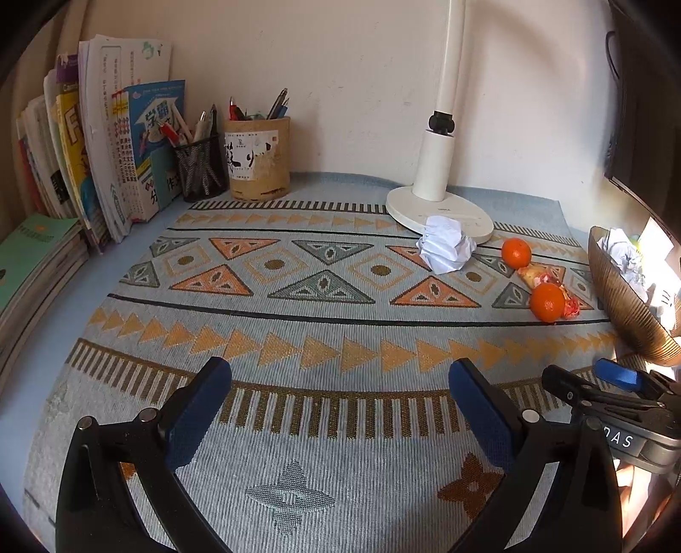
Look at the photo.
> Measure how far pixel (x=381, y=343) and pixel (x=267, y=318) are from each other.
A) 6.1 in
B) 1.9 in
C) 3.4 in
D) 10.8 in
C) 3.4 in
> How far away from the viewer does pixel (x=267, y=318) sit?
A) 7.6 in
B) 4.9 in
A) 7.6 in
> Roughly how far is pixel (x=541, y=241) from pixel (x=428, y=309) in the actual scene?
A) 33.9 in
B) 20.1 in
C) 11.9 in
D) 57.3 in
C) 11.9 in
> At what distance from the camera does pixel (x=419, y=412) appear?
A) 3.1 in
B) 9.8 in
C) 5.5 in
C) 5.5 in
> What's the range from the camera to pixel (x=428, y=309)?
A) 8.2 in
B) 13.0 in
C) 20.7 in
A) 8.2 in
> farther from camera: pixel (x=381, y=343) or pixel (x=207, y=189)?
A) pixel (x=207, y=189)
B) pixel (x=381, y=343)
A) pixel (x=207, y=189)
